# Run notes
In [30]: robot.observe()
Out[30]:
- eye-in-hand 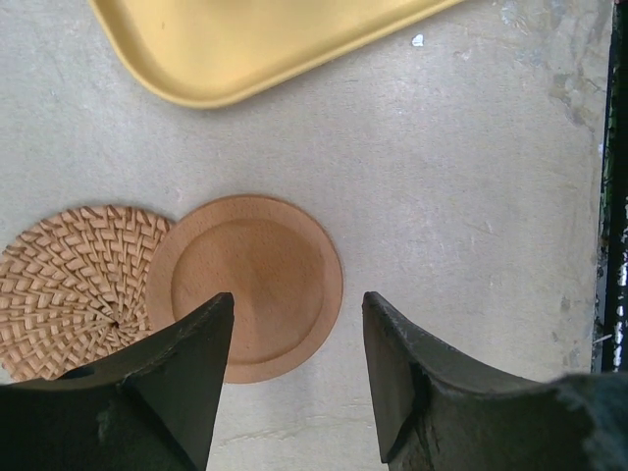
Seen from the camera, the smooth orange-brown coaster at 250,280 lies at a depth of 18.2 cm.
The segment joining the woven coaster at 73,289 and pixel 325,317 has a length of 11.9 cm.
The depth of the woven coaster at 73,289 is 17.5 cm.
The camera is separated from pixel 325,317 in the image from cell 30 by 19.3 cm.
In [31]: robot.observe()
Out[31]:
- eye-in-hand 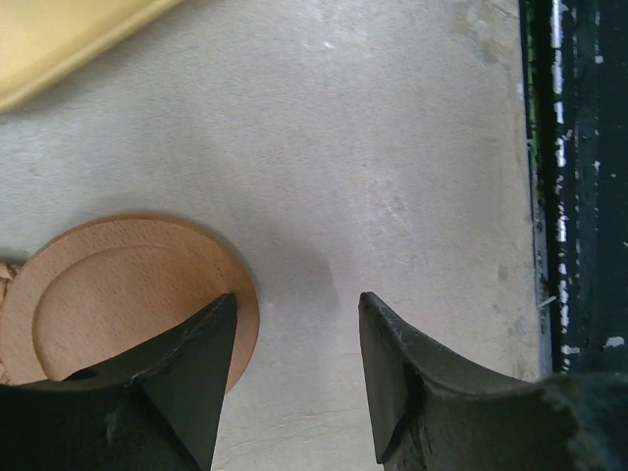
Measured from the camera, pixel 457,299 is 18.7 cm away.
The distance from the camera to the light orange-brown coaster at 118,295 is 14.1 cm.
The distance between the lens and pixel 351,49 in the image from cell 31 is 14.3 cm.
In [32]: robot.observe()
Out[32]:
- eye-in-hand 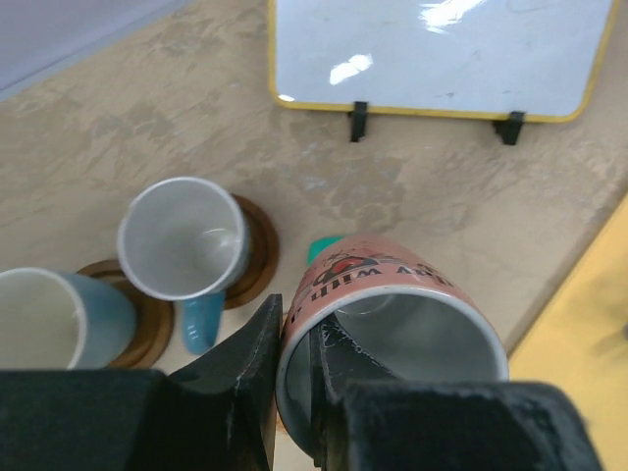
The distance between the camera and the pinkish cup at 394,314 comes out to 17.7 cm.
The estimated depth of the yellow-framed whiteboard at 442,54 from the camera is 33.9 cm.
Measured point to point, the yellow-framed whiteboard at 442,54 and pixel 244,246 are 24.8 cm apart.
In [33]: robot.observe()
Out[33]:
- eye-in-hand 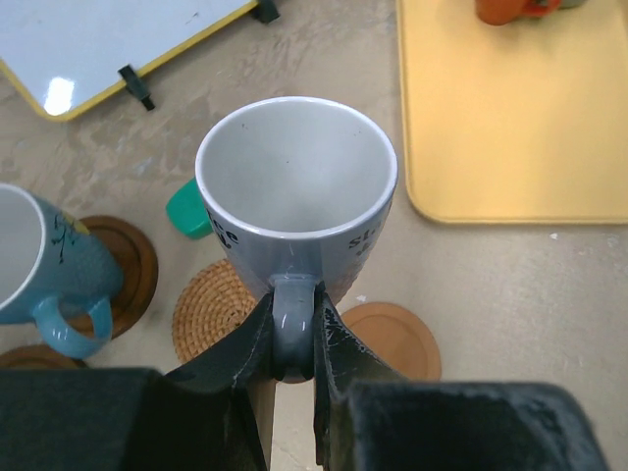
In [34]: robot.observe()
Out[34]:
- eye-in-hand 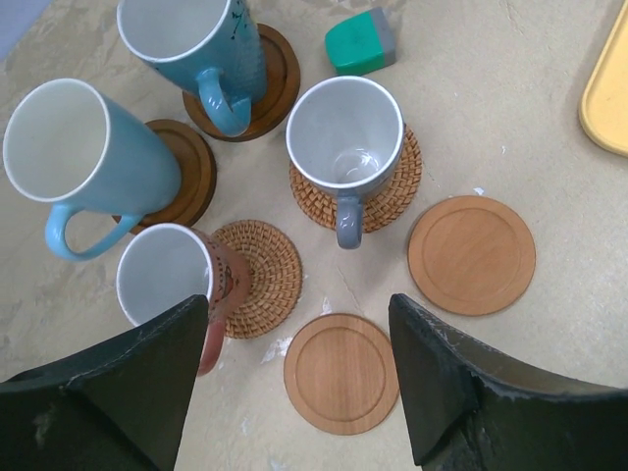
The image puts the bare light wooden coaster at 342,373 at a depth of 29.1 cm.
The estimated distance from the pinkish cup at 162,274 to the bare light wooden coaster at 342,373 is 15.1 cm.
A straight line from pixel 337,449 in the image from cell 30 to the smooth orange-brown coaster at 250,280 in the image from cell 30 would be 11.3 cm long.
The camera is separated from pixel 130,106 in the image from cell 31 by 13.1 cm.
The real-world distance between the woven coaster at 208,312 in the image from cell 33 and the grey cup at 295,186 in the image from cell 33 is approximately 17.4 cm.
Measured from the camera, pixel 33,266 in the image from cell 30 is 17.1 cm away.
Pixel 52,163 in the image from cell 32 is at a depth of 37.2 cm.
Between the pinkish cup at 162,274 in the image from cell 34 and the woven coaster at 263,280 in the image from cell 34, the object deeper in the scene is the woven coaster.
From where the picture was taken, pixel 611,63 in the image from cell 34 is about 28.1 cm away.
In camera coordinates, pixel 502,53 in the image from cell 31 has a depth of 15.7 cm.
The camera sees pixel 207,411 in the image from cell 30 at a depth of 11.3 cm.
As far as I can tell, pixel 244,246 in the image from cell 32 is 25.3 cm from the camera.
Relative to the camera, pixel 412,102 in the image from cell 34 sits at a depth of 31.2 cm.
